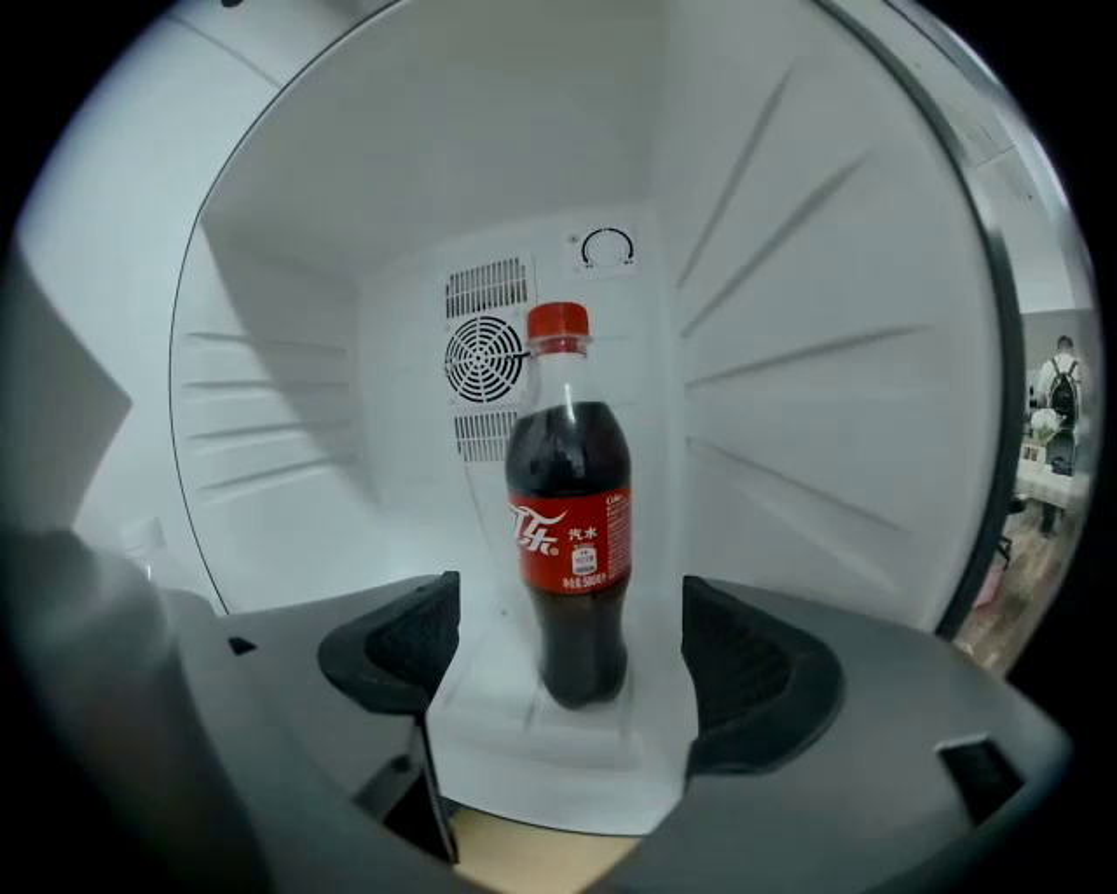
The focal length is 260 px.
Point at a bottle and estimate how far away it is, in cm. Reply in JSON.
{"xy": [568, 467], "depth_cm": 10.6}
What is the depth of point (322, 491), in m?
0.226
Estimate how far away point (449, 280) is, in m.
0.234
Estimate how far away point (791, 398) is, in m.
0.072
